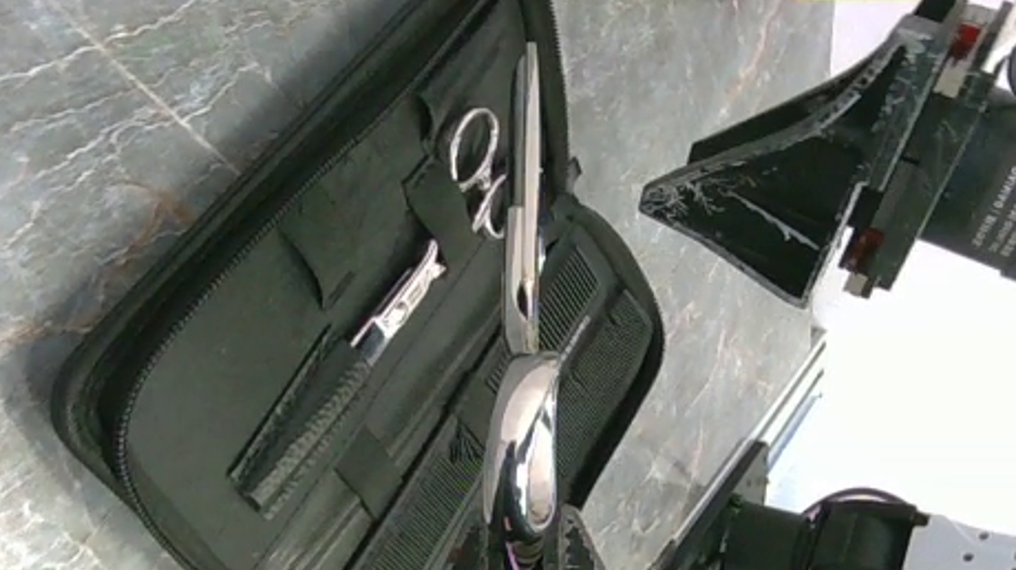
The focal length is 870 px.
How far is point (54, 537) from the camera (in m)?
0.206
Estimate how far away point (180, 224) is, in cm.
22.0
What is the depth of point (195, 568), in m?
0.232
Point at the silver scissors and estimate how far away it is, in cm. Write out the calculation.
Position in the image: (478, 118)
Edges: (477, 107), (477, 230)
Apparent size = 230 - 107 = 123 px
Real size ≈ 4.2 cm
Distance from the camera = focal length * real size / apparent size = 870 * 4.2 / 123 = 29.7 cm
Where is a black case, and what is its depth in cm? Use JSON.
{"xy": [188, 398], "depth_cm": 22.5}
